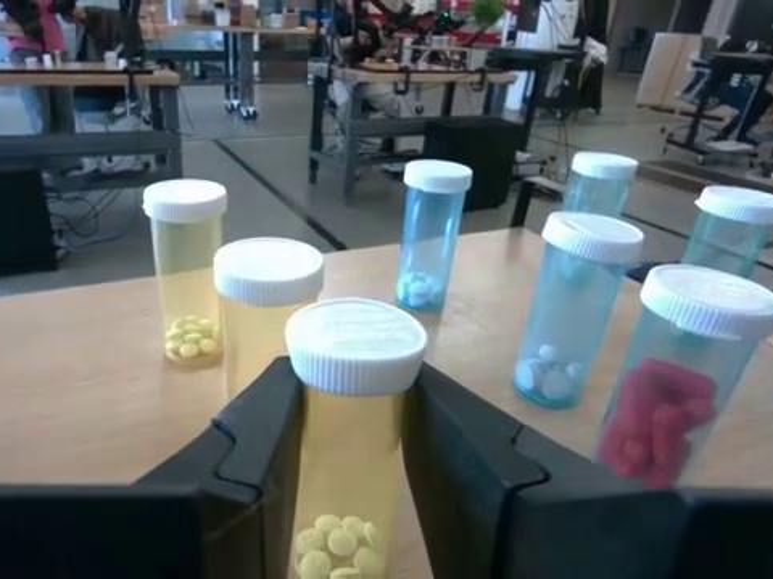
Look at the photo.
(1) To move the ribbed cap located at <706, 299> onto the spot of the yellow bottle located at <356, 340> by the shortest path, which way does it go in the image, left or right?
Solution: left
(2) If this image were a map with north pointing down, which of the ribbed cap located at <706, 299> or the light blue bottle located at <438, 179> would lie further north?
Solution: the ribbed cap
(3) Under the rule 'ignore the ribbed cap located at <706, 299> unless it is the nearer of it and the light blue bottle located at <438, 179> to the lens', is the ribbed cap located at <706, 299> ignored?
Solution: no
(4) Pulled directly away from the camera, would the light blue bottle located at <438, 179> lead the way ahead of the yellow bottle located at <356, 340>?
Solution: yes
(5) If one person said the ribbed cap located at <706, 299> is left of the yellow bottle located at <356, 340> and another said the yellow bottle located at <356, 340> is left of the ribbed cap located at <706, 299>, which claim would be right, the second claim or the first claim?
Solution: the second claim
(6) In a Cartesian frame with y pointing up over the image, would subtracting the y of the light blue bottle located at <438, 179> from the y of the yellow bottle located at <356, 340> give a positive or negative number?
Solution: negative
